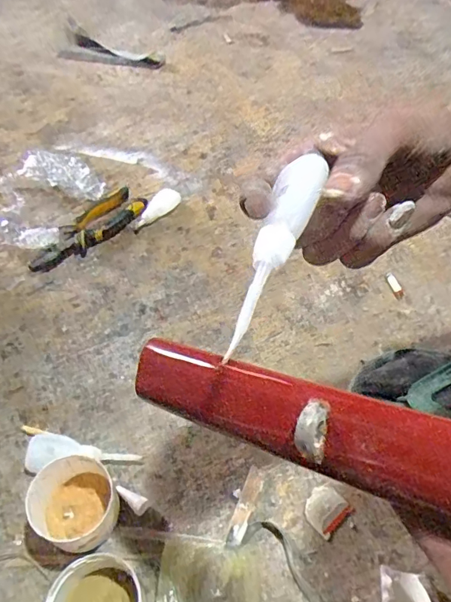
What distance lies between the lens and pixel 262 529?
15.40 inches

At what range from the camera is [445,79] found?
940 millimetres

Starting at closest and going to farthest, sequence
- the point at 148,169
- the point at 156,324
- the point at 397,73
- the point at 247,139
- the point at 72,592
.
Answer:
1. the point at 72,592
2. the point at 156,324
3. the point at 148,169
4. the point at 247,139
5. the point at 397,73

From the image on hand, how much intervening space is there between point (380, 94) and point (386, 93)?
1.1 centimetres

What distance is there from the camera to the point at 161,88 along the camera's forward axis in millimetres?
838

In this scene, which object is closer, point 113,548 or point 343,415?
point 343,415

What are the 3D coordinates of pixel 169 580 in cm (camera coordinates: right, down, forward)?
(-4.5, 22.2, 36.3)

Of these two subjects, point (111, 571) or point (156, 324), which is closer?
point (111, 571)

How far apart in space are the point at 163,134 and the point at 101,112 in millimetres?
132

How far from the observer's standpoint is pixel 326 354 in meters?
0.502

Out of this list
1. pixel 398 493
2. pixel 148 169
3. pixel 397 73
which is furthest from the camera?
pixel 397 73

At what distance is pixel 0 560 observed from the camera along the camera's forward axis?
0.375 meters

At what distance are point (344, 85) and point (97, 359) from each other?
0.749 metres

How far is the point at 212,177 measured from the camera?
0.694 metres

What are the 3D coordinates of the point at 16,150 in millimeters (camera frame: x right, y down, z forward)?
(-331, -238, 720)

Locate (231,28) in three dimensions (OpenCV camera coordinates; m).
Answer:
(0.013, -0.615, 1.029)

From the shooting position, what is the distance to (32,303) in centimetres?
53.3

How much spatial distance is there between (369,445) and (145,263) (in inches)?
17.04

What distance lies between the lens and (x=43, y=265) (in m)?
0.559

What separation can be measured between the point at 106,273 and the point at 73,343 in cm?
10.4

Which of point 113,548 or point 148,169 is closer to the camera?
point 113,548

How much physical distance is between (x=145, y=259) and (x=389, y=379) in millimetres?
322

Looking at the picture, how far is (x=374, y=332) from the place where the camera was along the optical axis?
0.525 metres
